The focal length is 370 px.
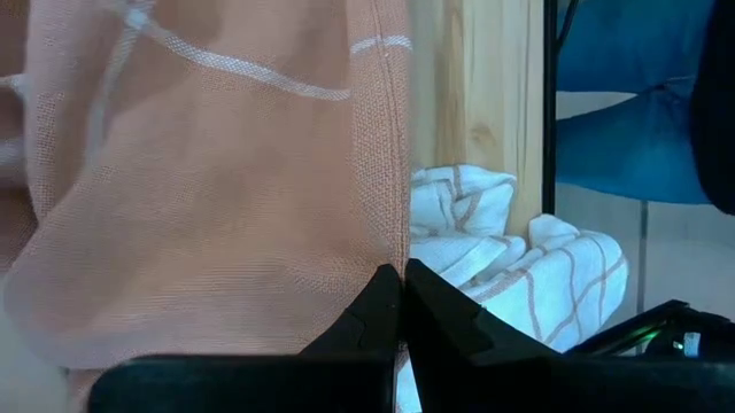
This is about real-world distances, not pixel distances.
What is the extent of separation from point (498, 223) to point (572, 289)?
71 mm

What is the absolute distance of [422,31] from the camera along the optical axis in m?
0.267

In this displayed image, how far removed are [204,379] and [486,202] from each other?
0.279m

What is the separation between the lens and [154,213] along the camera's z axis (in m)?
0.165

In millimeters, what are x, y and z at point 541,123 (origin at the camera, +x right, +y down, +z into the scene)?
(157, -80, 341)

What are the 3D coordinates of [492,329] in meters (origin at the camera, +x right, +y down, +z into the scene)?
(0.021, 0.021, 0.064)

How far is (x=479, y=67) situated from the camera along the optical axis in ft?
0.978

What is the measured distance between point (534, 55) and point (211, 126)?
0.285 metres

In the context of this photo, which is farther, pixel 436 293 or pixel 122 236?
pixel 122 236

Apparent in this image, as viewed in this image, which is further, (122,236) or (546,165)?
(546,165)

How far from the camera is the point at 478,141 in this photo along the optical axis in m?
0.303

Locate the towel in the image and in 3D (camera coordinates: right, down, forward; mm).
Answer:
(218, 172), at (-72, -18, 175)

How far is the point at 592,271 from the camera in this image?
0.293m

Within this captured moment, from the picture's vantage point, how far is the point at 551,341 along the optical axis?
25.5 centimetres

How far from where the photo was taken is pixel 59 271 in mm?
156

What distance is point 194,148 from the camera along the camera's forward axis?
177mm

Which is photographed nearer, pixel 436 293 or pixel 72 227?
pixel 436 293

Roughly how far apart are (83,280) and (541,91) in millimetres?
360
